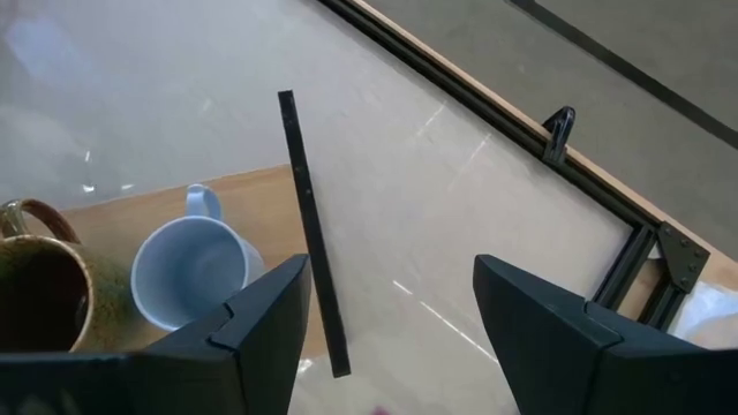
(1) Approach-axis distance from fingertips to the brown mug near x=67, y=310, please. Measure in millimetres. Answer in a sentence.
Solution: The forward distance from the fingertips along the tool axis to the brown mug near x=67, y=310 is 199 mm.
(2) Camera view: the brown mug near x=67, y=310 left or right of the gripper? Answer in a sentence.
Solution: In the photo, the brown mug near x=67, y=310 is found to the left of the gripper.
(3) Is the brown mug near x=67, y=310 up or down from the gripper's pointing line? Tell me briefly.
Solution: It's down in the gripper's frame.
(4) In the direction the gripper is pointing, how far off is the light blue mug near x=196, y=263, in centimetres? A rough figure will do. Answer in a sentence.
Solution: The forward distance from the fingertips along the tool axis to the light blue mug near x=196, y=263 is 22 cm.
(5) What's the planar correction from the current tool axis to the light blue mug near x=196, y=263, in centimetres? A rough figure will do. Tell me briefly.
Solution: You'd move 18 cm left and 12 cm down.
